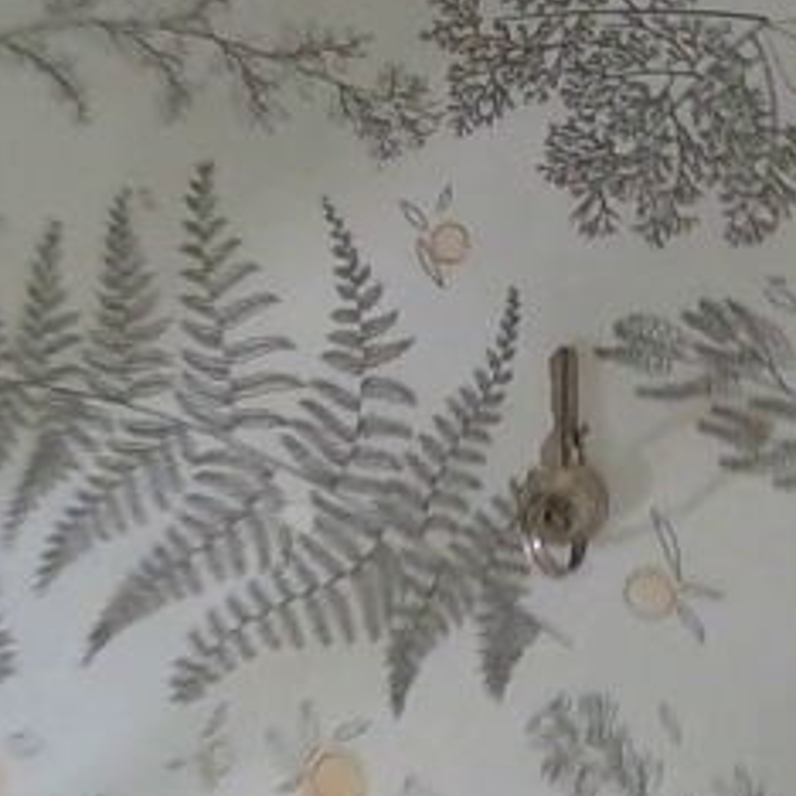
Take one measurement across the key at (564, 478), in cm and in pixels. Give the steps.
Physical size ≈ 3.9 cm
Opposite edges: (564, 348), (564, 573)
Apparent size = 573 - 348 = 225 px
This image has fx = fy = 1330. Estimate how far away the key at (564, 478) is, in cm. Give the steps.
Depth = focal length * physical size / apparent size = 1330 * 3.9 / 225 = 23.1 cm
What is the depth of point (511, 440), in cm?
23.6
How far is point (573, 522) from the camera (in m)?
0.230
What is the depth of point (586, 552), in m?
0.229
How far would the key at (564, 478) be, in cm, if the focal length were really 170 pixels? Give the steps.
Depth = focal length * physical size / apparent size = 170 * 3.9 / 225 = 2.9 cm
